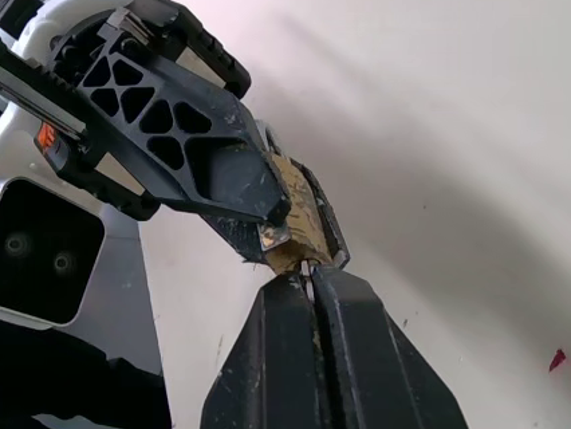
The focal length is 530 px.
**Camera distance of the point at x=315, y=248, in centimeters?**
10.2

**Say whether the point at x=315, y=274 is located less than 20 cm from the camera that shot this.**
yes

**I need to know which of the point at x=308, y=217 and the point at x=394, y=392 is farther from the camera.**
point at x=308, y=217

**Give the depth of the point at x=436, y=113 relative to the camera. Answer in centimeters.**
22.1

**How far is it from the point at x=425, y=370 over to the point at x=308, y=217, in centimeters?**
4.7

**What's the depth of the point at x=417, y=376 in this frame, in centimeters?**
6.7

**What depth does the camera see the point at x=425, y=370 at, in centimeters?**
6.8

